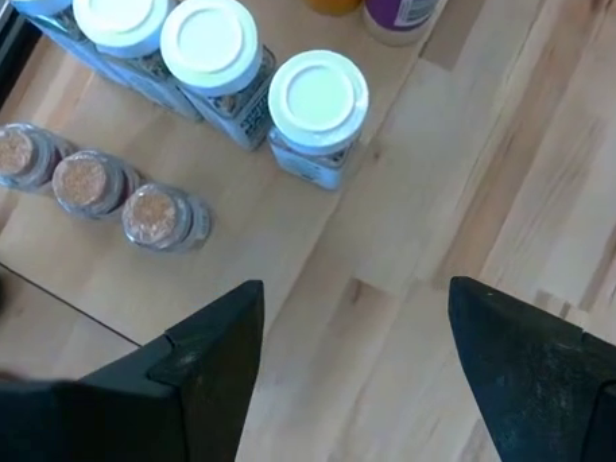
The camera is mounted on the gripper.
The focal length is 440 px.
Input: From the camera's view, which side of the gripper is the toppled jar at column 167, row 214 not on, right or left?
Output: Right
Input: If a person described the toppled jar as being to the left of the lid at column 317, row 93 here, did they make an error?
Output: No
